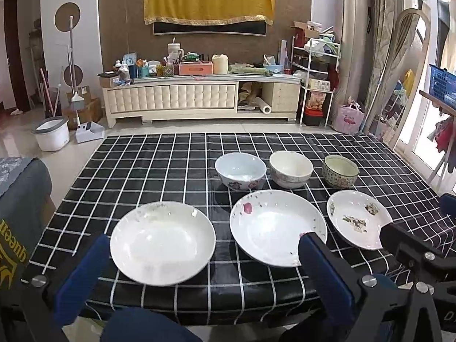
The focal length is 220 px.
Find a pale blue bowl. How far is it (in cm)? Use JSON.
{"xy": [240, 171], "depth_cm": 50.8}
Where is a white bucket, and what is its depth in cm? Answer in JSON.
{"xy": [51, 134], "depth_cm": 137.3}
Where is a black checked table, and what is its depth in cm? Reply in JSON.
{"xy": [162, 159], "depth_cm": 59.3}
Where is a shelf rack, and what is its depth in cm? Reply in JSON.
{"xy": [307, 81], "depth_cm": 163.2}
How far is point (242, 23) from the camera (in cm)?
163.4
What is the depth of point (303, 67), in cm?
163.5
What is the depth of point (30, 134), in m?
1.805
